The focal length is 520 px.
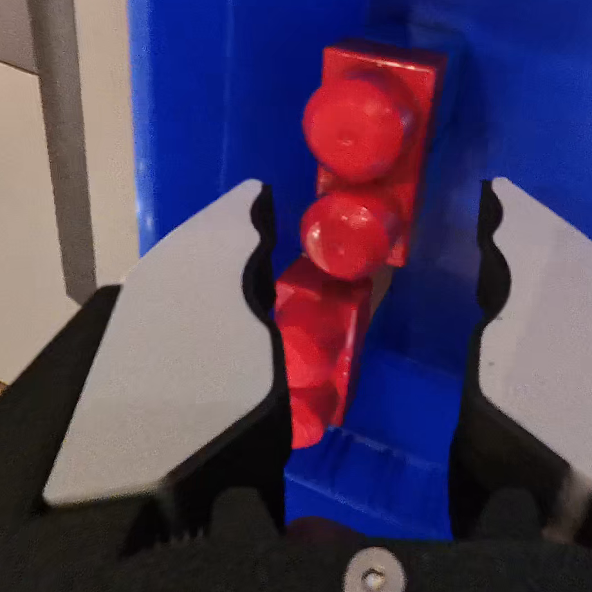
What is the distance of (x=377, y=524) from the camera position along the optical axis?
0.207 m

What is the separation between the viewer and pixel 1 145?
12.04 inches

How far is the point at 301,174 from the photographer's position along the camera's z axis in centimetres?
18.6

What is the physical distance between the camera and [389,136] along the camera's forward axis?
12.0 centimetres

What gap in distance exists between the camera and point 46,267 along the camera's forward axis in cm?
35.3

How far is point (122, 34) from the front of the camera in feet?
0.749

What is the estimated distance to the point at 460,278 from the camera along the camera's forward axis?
0.720 ft

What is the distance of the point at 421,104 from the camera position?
12.8 centimetres

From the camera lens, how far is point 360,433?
230 millimetres

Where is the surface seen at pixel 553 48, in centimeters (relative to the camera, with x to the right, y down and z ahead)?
(8.6, -8.3, 15.1)
